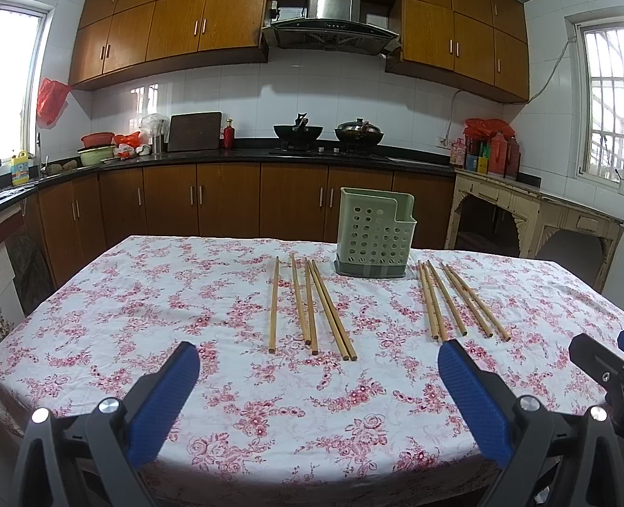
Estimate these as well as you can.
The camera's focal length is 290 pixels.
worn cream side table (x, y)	x=532, y=212
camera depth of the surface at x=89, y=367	23 cm
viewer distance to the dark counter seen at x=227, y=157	154 cm
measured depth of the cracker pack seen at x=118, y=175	not in frame
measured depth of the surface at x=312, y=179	160 cm
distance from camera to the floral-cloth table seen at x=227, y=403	23 cm
